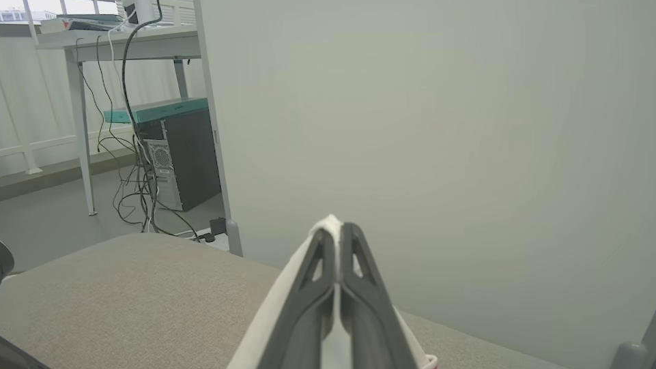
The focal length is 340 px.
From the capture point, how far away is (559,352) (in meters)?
0.578

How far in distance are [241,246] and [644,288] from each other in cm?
80.3

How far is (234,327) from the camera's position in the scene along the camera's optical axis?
0.401 meters

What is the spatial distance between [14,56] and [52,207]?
63.6cm

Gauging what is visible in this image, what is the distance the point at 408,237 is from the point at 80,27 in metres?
1.036

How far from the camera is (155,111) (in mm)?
1076

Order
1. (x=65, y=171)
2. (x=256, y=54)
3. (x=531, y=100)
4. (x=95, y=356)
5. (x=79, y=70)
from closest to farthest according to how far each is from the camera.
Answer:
(x=95, y=356) → (x=531, y=100) → (x=256, y=54) → (x=79, y=70) → (x=65, y=171)

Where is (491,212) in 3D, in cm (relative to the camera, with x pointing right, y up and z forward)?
(26.8, -4.6, 55.0)

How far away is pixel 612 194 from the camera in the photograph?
0.458 m

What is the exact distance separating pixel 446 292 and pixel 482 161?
27.1 cm

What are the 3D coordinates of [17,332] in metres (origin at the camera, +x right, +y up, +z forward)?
(-0.380, -0.181, 0.400)

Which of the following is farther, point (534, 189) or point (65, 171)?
point (65, 171)

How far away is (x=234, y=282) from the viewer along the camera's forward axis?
1.603 ft

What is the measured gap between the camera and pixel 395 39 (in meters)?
0.514

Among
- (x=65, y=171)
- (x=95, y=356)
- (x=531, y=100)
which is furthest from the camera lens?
(x=65, y=171)

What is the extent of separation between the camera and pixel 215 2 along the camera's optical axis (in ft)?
2.104

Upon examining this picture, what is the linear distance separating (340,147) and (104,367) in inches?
18.27

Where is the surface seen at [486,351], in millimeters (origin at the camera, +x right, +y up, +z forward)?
(173, -183, 364)

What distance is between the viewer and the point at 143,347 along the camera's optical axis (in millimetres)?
373

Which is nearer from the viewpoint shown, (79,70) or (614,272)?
(614,272)

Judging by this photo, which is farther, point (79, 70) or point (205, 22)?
point (79, 70)

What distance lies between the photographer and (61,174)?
1.433 metres

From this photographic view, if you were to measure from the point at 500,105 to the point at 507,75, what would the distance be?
0.043m
